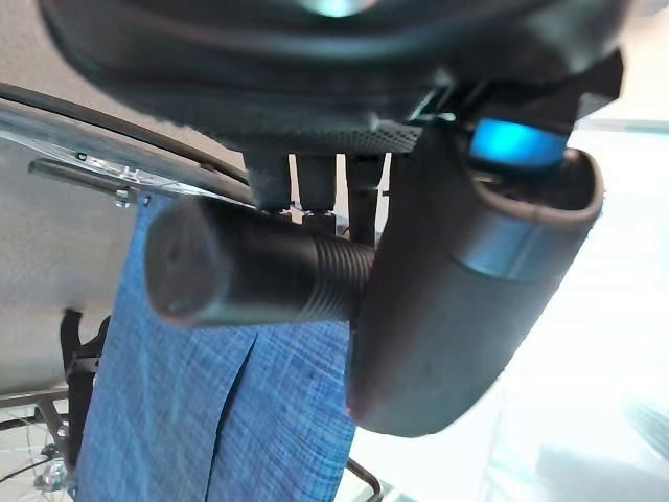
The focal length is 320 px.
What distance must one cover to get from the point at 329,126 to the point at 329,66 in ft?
0.052

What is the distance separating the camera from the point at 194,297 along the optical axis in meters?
0.068

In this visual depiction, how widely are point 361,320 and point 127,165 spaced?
0.306 metres

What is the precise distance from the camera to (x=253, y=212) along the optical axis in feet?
0.251

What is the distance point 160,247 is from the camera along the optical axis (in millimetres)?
75

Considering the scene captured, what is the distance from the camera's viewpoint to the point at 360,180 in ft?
0.453

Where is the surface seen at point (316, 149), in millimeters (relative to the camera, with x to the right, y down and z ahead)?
(-9, -32, 87)

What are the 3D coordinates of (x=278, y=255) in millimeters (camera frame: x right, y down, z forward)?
(-17, -2, 75)

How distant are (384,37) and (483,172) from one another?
23 millimetres

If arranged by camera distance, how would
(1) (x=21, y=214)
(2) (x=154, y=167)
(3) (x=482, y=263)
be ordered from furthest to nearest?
(1) (x=21, y=214) > (2) (x=154, y=167) > (3) (x=482, y=263)

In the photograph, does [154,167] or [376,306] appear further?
[154,167]

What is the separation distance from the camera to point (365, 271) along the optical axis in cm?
8.7

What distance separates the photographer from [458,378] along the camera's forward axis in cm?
6.3

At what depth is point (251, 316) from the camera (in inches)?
2.87

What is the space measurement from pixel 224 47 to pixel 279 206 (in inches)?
3.68

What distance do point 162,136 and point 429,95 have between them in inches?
11.82

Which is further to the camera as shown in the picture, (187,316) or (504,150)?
(187,316)

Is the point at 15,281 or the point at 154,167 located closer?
the point at 154,167

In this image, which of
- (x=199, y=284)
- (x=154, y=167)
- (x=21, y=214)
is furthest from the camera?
(x=21, y=214)

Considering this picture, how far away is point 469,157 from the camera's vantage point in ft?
0.158

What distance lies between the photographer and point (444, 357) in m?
0.059

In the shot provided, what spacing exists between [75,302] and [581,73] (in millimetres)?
866

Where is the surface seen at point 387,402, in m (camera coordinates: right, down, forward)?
(0.008, 0.030, 0.068)
